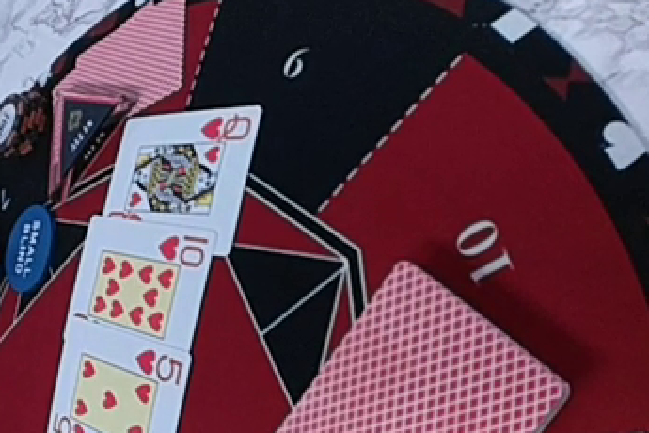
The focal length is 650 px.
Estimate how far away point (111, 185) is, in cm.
29.9
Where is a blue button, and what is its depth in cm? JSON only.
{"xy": [32, 238], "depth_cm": 32.6}
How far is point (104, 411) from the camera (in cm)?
27.4
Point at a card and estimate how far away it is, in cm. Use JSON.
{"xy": [142, 275], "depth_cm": 27.5}
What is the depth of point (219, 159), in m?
0.262
